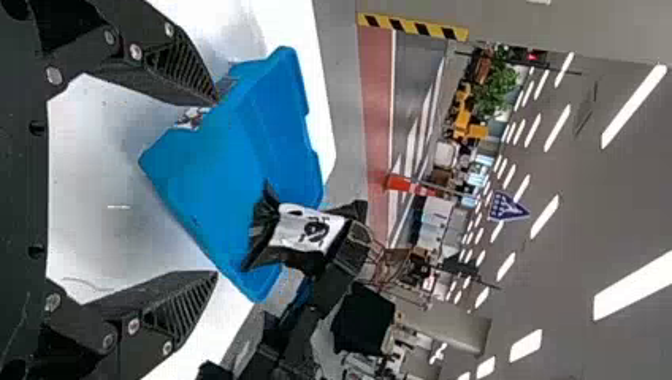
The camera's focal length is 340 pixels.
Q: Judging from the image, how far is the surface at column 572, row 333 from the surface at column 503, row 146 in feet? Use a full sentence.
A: Taking depth into account, the surface at column 572, row 333 and the surface at column 503, row 146 are 21.7 ft apart.
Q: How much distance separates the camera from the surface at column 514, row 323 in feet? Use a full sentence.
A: Relative to the camera, the surface at column 514, row 323 sits at a depth of 18.3 ft.
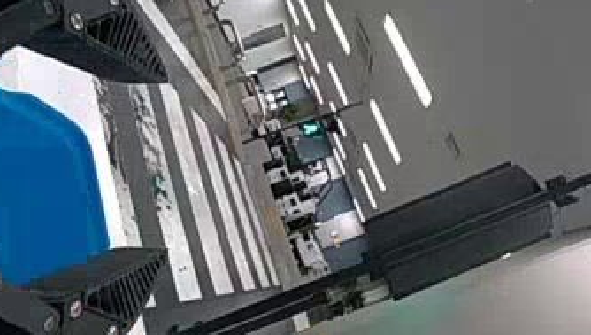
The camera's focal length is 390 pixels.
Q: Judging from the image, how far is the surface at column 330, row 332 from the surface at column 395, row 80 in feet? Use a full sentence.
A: Taking depth into account, the surface at column 330, row 332 and the surface at column 395, row 80 are 13.4 ft apart.
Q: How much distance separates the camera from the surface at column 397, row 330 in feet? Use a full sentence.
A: Relative to the camera, the surface at column 397, row 330 sits at a depth of 6.8 ft.
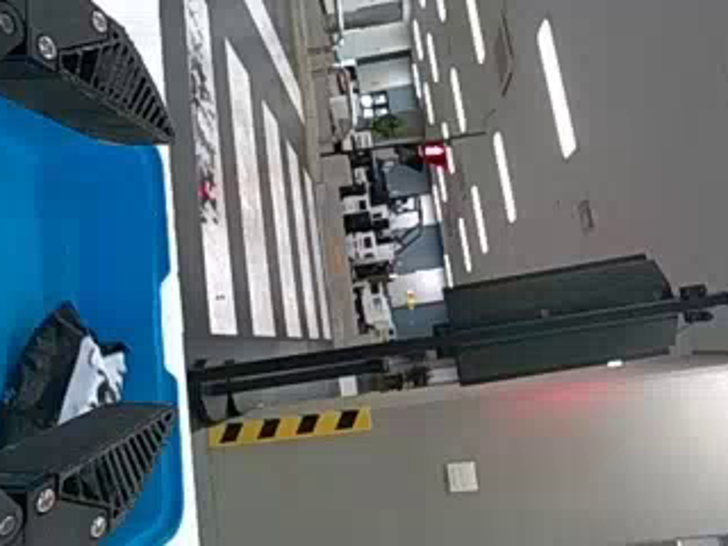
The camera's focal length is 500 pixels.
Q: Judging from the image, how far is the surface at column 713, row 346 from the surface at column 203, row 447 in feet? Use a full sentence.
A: Taking depth into account, the surface at column 713, row 346 and the surface at column 203, row 447 are 9.1 ft apart.
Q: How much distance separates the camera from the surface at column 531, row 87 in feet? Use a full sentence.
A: Relative to the camera, the surface at column 531, row 87 sits at a depth of 17.3 ft.
